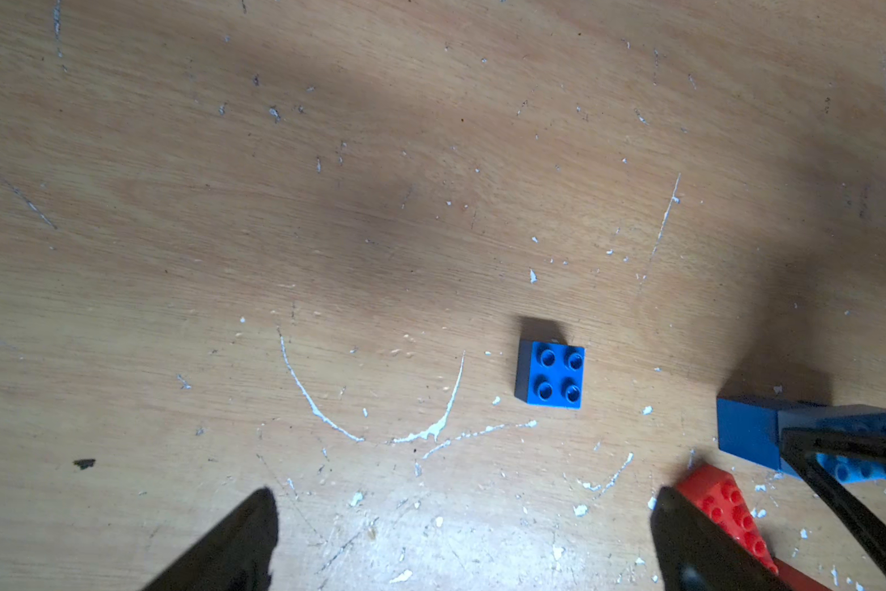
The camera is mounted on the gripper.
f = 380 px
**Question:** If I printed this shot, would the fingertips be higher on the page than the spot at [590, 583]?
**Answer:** yes

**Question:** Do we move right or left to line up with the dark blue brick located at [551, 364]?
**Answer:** right

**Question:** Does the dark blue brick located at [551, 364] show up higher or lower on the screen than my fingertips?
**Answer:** higher

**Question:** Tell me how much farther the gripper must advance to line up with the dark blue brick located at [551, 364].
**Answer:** 4.2 inches

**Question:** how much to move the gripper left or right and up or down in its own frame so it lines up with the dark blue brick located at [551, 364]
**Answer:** 2.1 inches right; 1.6 inches down

